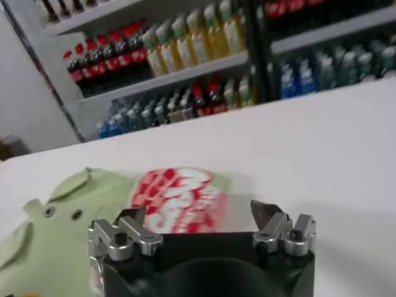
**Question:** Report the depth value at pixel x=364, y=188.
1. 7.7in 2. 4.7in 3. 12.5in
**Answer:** 3

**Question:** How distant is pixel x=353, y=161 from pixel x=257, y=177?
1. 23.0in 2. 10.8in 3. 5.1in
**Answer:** 3

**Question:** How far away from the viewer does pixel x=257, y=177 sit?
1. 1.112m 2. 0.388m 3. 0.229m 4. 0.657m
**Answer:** 2

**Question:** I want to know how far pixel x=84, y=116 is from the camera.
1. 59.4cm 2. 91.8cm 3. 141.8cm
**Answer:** 3

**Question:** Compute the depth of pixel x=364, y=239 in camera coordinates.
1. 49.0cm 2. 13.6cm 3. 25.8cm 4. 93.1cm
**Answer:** 3

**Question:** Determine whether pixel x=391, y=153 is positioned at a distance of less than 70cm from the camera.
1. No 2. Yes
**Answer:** 2

